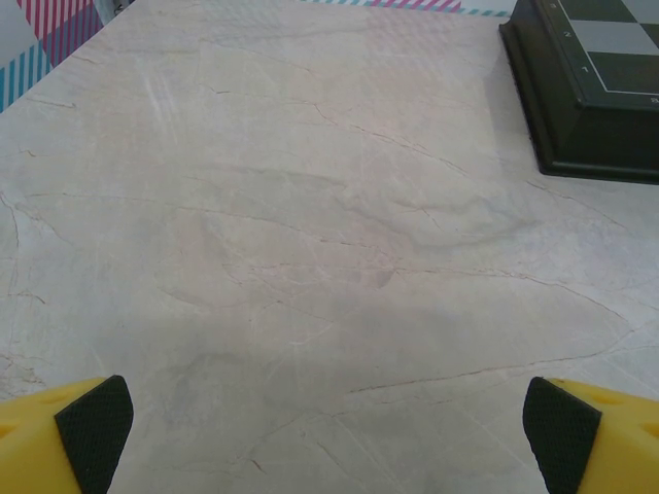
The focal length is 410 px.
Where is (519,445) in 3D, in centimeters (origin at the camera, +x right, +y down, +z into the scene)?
(6.6, 6.7, 13.6)

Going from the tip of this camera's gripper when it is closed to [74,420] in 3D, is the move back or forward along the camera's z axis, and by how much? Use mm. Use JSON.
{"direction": "back", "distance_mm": 19}

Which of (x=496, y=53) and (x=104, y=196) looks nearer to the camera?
(x=104, y=196)

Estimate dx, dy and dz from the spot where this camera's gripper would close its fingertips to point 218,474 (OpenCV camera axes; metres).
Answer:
(-0.035, 0.039, 0.038)

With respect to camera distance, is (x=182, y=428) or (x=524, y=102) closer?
(x=182, y=428)

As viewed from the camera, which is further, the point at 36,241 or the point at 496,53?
the point at 496,53

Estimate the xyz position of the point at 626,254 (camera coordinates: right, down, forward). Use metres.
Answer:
(0.140, 0.003, 0.185)

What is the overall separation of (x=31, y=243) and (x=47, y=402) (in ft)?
0.487

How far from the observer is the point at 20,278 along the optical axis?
179mm

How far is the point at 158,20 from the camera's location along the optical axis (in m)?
0.342

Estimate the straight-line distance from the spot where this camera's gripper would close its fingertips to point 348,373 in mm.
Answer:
61

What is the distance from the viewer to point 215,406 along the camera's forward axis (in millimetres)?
144

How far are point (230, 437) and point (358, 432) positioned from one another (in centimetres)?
4.4

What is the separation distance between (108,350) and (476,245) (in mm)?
165

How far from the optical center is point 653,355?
155mm

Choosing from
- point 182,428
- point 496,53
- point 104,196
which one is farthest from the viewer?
point 496,53

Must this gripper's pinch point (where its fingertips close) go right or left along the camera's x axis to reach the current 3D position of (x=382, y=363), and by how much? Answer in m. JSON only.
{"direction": "right", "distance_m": 0.022}

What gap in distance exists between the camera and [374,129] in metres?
0.245

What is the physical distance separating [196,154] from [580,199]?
0.688 feet

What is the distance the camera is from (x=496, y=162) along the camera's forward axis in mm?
226

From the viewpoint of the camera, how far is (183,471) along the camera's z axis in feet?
0.431

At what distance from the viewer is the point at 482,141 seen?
237mm

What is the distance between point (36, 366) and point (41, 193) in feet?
0.338

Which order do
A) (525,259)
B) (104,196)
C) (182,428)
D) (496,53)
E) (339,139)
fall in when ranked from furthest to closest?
(496,53) → (339,139) → (104,196) → (525,259) → (182,428)

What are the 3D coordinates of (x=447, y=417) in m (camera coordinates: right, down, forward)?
(0.044, 0.060, 0.142)

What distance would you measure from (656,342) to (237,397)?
0.165m

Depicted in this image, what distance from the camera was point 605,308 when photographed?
0.551 ft
